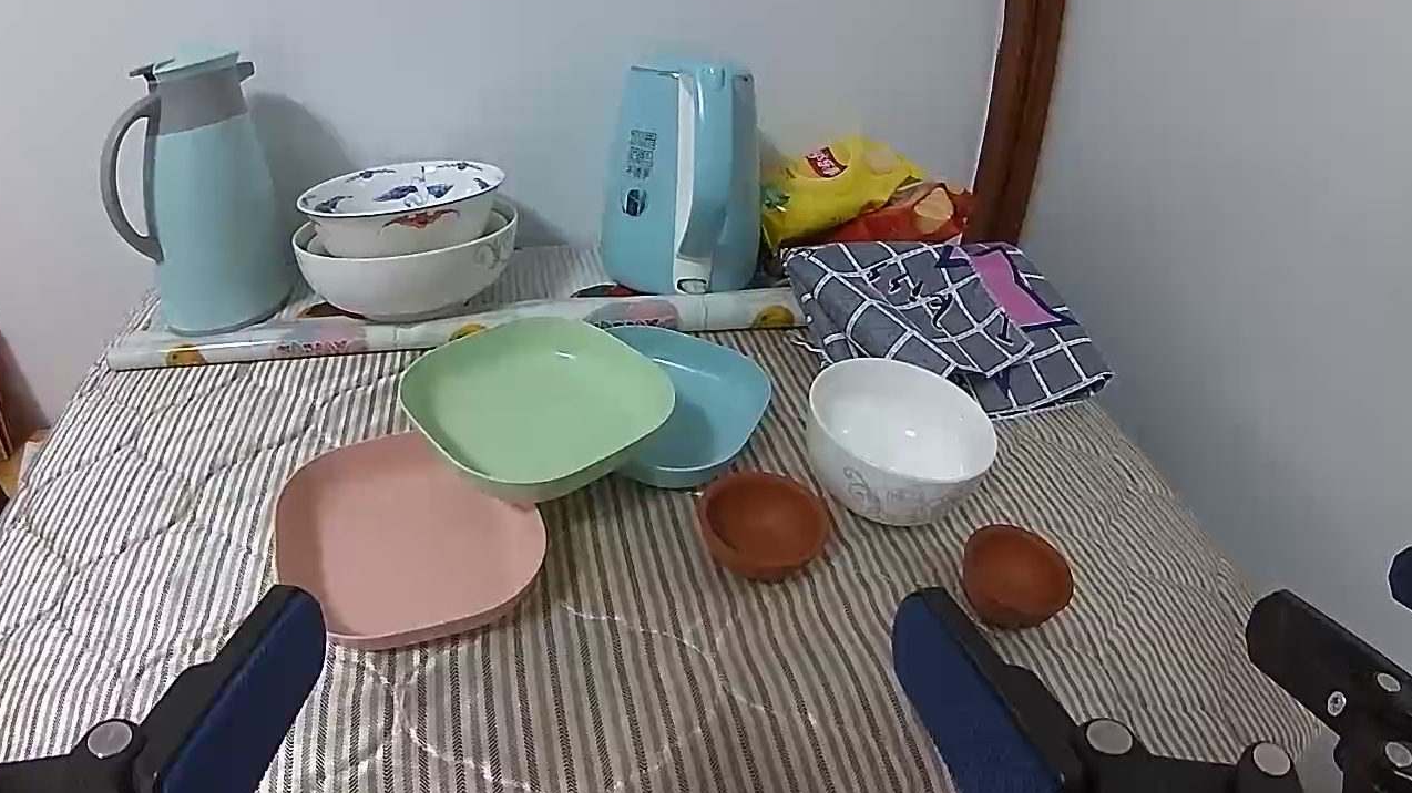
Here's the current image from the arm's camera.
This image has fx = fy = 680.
If the blue kettle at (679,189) is struck on the side facing away from the teal jug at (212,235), which way does it get knocked from the camera's view, right or left?
A) left
B) right
Answer: A
If the blue kettle were slid straight toward the teal jug, would it move left or right across the image?
A) right
B) left
Answer: B
Which side edge, left or right, would the pink plate at (402,549) leave the frame through if it took the longest horizontal path out?
A) left
B) right
Answer: B
If this picture were projected onto a translucent screen, which side would the pink plate at (402,549) be on for someone watching from behind it: right or left?
A) right
B) left
Answer: A
